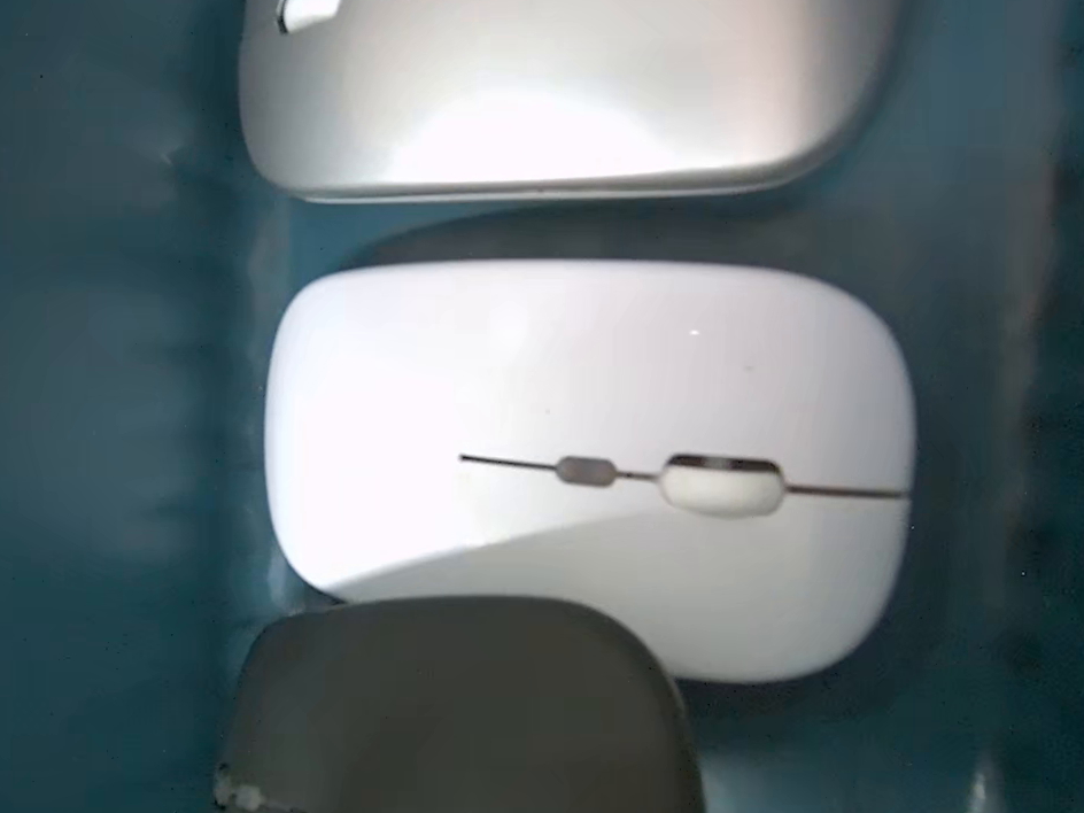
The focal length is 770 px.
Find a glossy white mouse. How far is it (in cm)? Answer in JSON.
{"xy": [594, 447], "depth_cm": 11.0}
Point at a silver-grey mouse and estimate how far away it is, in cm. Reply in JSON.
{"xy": [570, 5], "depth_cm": 11.0}
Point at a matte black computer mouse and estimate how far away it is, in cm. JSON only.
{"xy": [474, 758], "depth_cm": 9.4}
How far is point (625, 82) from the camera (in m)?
0.109
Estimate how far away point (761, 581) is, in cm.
10.7
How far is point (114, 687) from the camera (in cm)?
13.8
